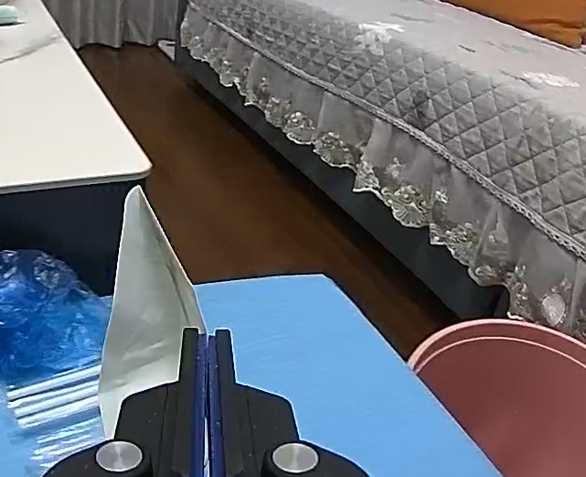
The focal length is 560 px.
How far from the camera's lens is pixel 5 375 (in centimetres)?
29.2

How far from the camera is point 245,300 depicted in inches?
15.81

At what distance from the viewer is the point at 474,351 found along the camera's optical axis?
1.579ft

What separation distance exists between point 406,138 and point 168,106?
0.92 m

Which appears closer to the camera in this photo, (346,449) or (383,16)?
(346,449)

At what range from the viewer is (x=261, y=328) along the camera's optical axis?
38.0 centimetres

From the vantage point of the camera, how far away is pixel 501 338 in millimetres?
485

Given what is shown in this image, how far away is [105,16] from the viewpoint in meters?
1.97

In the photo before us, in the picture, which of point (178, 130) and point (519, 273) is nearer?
point (519, 273)

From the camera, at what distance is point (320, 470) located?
0.08 metres

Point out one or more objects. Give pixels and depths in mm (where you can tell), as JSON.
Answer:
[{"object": "flat foil pouch", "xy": [147, 313], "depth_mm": 149}, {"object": "grey sofa", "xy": [482, 82], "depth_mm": 728}, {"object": "crumpled blue plastic bag", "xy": [24, 313], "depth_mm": 288}, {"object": "clear plastic wrap", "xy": [46, 395]}]

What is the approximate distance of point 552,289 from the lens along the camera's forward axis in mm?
659

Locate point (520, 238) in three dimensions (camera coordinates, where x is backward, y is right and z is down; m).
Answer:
(-0.704, 0.303, 0.003)

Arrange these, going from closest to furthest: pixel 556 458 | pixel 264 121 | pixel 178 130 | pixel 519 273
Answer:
1. pixel 556 458
2. pixel 519 273
3. pixel 264 121
4. pixel 178 130

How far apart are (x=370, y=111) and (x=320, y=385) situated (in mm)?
669

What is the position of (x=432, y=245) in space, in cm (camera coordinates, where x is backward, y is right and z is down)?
(-87.4, 22.2, 1.3)

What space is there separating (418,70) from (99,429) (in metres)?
0.72

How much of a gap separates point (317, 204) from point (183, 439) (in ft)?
3.69
